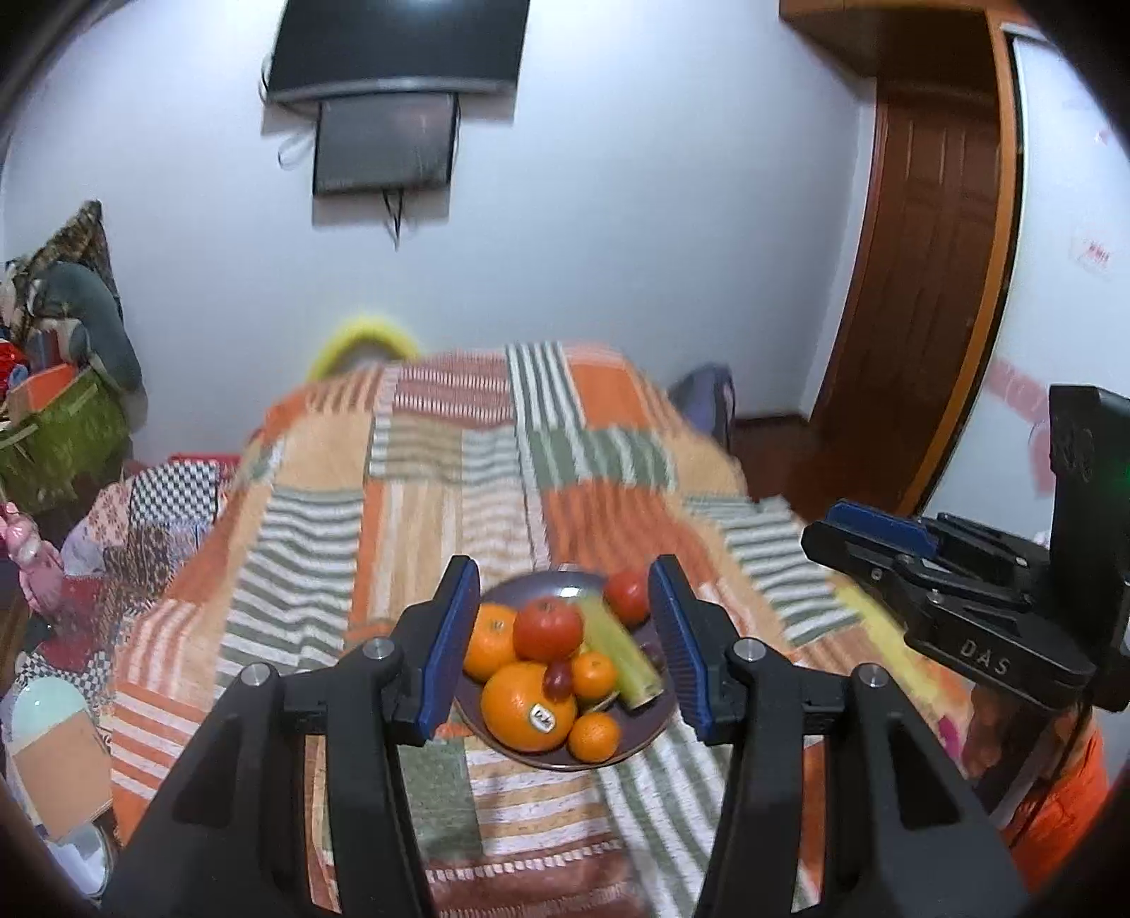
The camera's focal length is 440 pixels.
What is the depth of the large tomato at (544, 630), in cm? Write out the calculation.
Physical size ≈ 4.8 cm
Edges: (513, 630), (583, 630)
Size in the image = 583 - 513 = 70 px
Depth = focal length × physical size / size in the image = 440 × 4.8 / 70 = 30.2 cm
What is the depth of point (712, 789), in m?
0.229
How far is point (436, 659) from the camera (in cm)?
7.9
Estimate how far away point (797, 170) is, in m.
1.356
